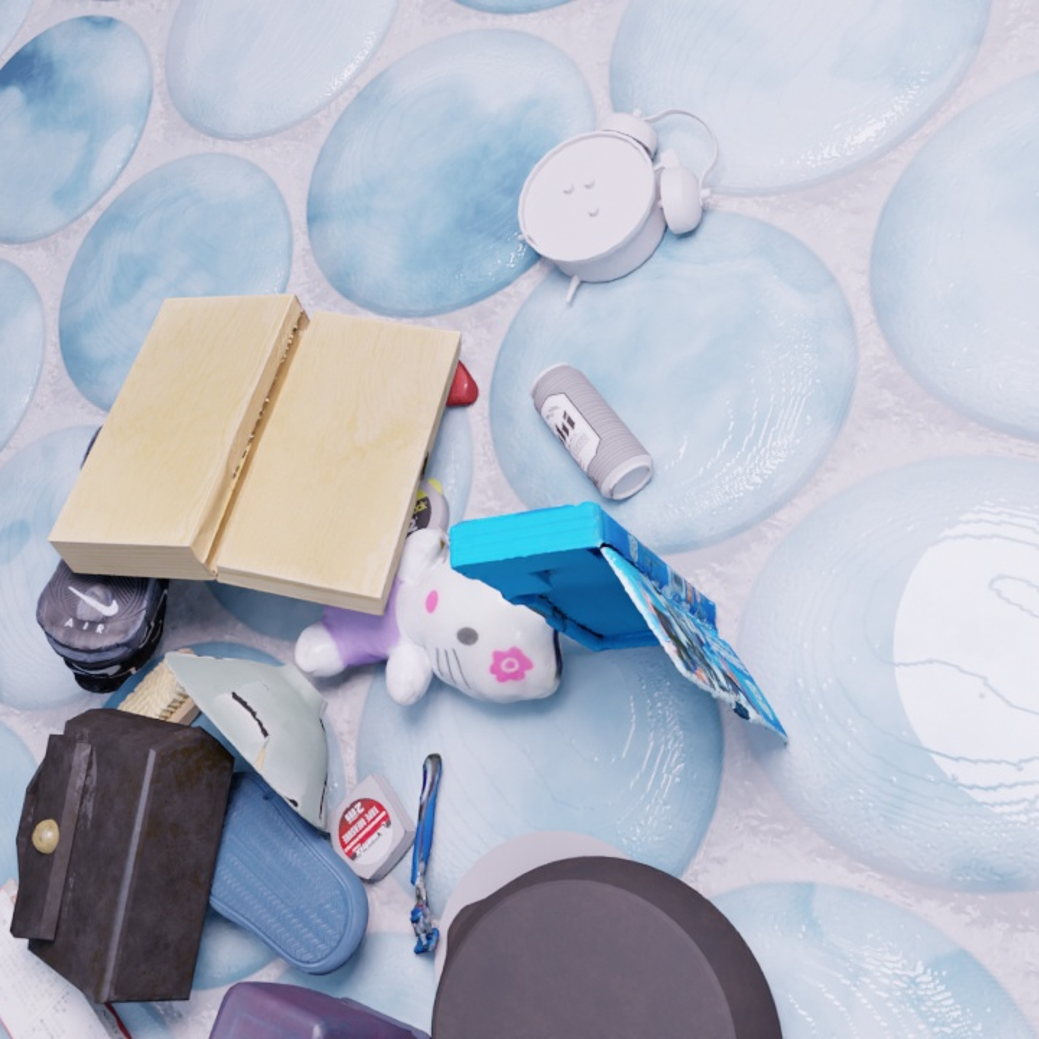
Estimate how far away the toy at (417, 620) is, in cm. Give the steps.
Edges: (295, 646), (559, 646)
True size across the view ~ 19.1 cm
Size in the image = 559 - 295 = 264 px
Focal length ~ 1320 px
Depth = focal length * true size / size in the image = 1320 * 19.1 / 264 = 95.5 cm
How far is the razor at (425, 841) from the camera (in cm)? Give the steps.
Edges: (429, 754), (423, 954)
True size across the view ~ 14.3 cm
Size in the image = sqrt((429 - 423)**2 + (954 - 754)**2) = 200 px
Depth = focal length * true size / size in the image = 1320 * 14.3 / 200 = 94.4 cm
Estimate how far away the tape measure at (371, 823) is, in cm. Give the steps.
Edges: (341, 858), (400, 800)
True size across the view ~ 6.1 cm
Size in the image = sqrt((400 - 341)**2 + (858 - 800)**2) = 83 px
Depth = focal length * true size / size in the image = 1320 * 6.1 / 83 = 97.0 cm
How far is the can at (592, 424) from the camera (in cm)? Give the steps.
Edges: (544, 371), (638, 492)
True size across the view ~ 11.1 cm
Size in the image = sqrt((638 - 544)**2 + (492 - 371)**2) = 153 px
Depth = focal length * true size / size in the image = 1320 * 11.1 / 153 = 95.8 cm
